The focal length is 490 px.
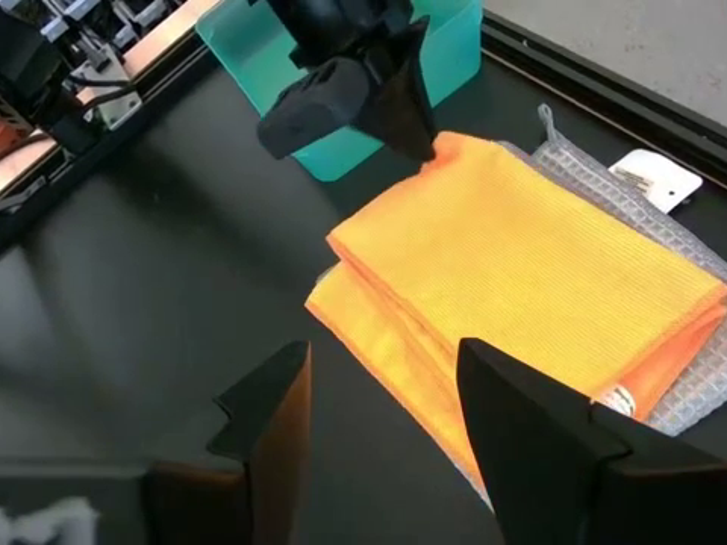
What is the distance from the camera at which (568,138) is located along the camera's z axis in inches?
13.98

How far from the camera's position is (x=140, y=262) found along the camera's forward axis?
0.460 meters

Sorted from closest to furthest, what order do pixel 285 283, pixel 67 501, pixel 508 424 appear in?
pixel 67 501
pixel 508 424
pixel 285 283

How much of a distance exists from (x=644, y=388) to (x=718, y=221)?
0.405 feet

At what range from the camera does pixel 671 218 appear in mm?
304

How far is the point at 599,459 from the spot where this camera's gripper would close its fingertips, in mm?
56

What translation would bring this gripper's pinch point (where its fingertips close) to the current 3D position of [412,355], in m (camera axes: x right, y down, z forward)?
(0.025, 0.031, 0.189)

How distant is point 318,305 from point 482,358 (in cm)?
24.6

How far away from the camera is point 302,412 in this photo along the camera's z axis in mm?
90

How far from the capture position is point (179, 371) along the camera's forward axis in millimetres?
384

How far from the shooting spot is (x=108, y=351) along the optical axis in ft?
1.384

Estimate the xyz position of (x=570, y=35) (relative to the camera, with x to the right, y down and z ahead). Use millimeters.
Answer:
(622, -717, 1515)

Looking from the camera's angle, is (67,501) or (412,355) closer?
(67,501)

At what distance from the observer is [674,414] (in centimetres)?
24.2

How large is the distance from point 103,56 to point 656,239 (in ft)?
2.211

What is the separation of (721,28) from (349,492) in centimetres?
161.5

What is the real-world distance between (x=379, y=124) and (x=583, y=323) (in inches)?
6.28

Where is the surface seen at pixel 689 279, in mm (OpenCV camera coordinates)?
(163, 3, 254)

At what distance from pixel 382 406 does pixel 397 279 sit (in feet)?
0.268

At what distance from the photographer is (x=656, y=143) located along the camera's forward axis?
1.073 ft

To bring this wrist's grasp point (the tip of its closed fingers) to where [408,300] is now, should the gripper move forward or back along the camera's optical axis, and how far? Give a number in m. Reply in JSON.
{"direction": "forward", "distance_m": 0.198}

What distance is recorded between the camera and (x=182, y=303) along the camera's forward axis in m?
0.416

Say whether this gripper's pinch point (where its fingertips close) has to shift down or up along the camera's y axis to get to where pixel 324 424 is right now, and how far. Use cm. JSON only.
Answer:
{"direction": "down", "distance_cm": 8.1}

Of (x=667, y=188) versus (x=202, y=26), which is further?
(x=202, y=26)

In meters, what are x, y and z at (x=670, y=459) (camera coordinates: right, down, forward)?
(0.036, 0.022, 0.059)

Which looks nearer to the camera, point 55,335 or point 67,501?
point 67,501

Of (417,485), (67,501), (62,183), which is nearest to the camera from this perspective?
(67,501)
